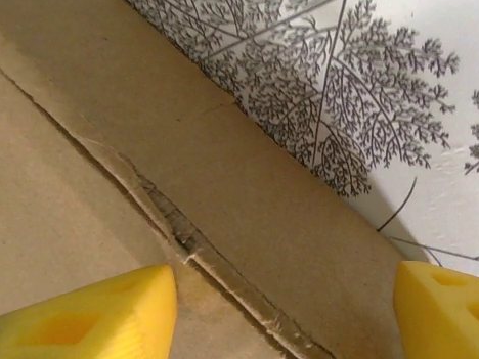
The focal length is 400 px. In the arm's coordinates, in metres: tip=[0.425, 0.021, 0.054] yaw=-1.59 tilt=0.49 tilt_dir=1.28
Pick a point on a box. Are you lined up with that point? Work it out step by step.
Box: pixel (96, 139)
Spot straight below the gripper: (285, 281)
Gap right in the picture ≈ -0.040 m
Gap up in the picture ≈ 0.034 m
Picture right, in the arm's axes = (cos(yaw), sin(yaw)) = (cos(-1.59), sin(-1.59)) = (-0.019, -1.000)
Picture up, in the arm's axes = (-sin(yaw), cos(yaw)) = (1.000, -0.019)
Move = gap right × picture right + gap up × picture up = -0.040 × (-0.019, -1.000) + 0.034 × (1.000, -0.019) = (0.035, 0.039) m
Goal = tip + move = (0.425, 0.021) + (0.035, 0.039) = (0.460, 0.060) m
Length of the move = √(0.035² + 0.039²) = 0.052 m
Lined up (within 0.02 m)? 0.052 ≥ 0.02, so no
